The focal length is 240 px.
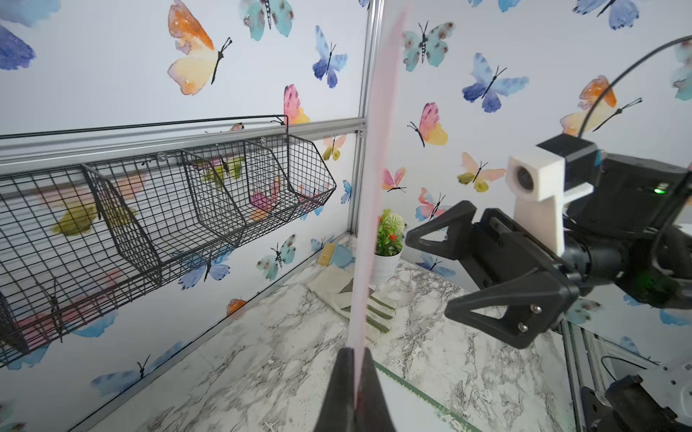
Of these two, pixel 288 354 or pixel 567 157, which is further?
pixel 288 354

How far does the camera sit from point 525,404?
50.2cm

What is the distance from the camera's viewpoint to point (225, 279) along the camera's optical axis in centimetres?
57.6

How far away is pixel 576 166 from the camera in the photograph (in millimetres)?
160

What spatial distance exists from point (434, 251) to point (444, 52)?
0.616m

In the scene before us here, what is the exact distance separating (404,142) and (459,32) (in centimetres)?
29.2

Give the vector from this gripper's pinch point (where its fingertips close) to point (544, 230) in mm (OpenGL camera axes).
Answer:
(156, 43, -99)

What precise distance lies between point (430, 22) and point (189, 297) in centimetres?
85.9

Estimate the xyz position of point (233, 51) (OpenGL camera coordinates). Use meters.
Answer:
(-0.201, 0.274, -0.420)

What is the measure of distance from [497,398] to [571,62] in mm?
696

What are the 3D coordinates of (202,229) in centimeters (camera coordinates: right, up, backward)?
(-27.1, -1.7, -44.7)

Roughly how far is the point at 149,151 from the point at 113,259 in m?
0.160

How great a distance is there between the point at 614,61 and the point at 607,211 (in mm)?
528

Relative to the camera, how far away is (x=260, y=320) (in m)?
0.593

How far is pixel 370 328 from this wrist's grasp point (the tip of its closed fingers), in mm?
551

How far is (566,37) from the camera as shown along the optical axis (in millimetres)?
519

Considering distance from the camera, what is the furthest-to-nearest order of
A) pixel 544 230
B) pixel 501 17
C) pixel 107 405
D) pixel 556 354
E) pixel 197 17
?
pixel 556 354
pixel 501 17
pixel 107 405
pixel 197 17
pixel 544 230

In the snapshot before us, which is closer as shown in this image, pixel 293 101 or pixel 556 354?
pixel 293 101

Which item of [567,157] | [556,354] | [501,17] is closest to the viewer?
[567,157]

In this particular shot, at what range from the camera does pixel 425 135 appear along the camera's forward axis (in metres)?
0.749

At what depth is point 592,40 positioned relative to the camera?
501mm

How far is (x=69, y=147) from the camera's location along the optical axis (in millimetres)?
290

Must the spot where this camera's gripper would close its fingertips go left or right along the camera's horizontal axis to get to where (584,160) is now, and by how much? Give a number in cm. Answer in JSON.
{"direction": "right", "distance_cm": 15.4}

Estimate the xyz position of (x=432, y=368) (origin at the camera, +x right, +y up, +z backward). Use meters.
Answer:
(0.187, -0.311, -0.544)

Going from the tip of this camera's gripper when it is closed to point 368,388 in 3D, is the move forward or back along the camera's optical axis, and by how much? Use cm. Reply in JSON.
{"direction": "back", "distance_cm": 2.5}

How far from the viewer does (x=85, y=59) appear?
28.2 centimetres

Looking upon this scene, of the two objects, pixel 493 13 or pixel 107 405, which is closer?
pixel 107 405
